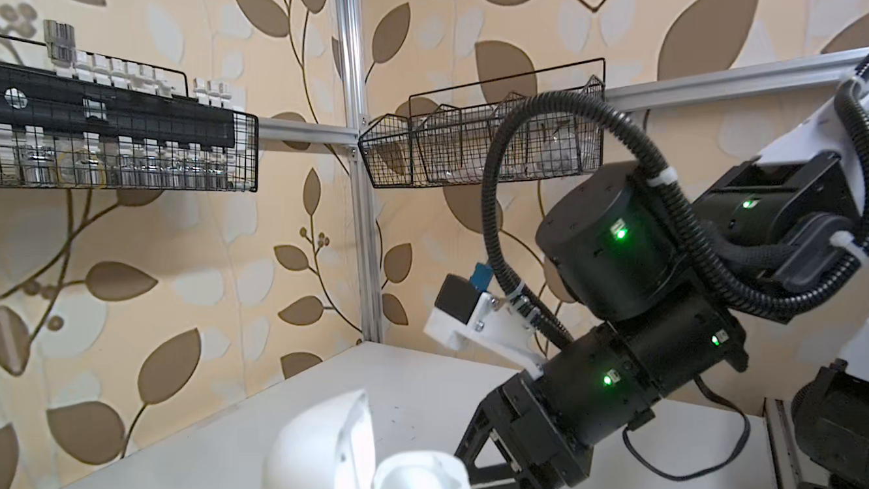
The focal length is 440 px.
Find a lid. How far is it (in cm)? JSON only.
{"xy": [320, 462], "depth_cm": 7.6}
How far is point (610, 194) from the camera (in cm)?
24.3
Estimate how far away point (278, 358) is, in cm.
79.8
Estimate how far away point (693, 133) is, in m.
0.609
